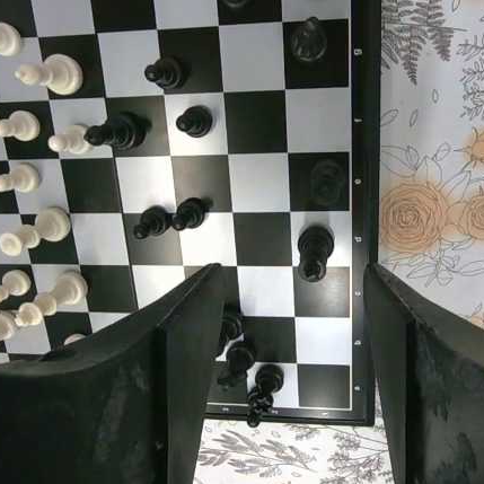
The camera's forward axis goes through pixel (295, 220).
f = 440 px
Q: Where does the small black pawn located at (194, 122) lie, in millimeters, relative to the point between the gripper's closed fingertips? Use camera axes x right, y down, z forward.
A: [-48, -68, 71]
